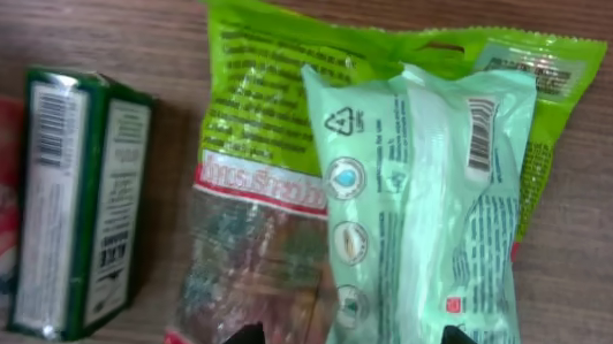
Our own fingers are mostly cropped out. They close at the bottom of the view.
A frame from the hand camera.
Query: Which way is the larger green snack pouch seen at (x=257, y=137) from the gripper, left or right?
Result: left
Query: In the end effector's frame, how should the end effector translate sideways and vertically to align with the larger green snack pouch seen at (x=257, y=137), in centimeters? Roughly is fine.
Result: 3 left, 4 up
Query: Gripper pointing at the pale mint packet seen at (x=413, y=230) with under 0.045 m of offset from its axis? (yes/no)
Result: yes
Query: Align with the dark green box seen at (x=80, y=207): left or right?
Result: left
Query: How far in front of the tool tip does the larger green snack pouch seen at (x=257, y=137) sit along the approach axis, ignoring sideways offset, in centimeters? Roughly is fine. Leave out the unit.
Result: 6
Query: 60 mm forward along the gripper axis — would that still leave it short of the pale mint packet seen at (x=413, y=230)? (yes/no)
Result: no
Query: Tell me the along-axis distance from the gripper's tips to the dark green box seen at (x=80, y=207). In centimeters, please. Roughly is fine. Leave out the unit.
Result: 4
